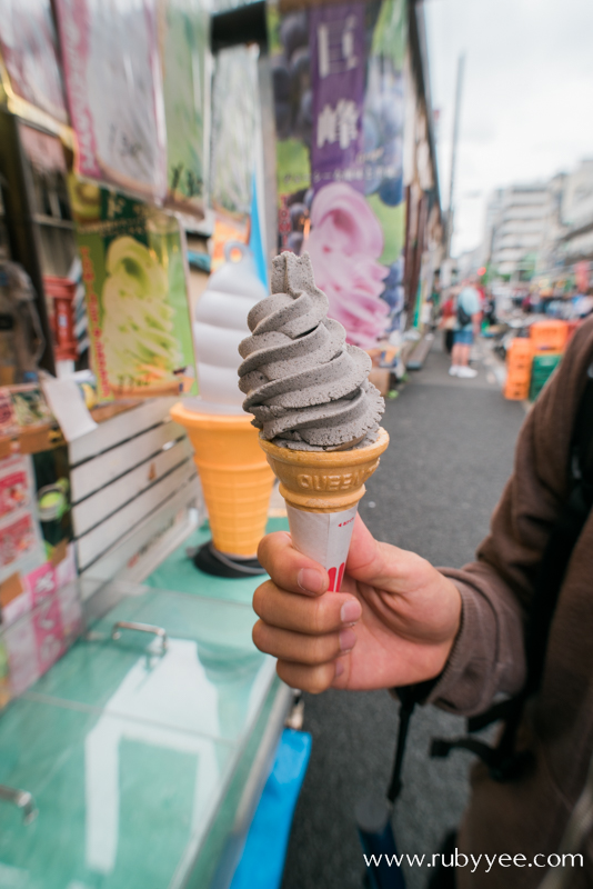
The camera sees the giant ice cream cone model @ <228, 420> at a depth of 738 mm.
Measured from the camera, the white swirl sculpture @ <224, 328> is 761 mm away.
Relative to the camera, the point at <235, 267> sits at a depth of 755 mm.
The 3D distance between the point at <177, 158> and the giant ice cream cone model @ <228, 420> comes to 461 mm.
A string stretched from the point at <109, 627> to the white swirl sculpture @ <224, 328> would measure 512 mm.
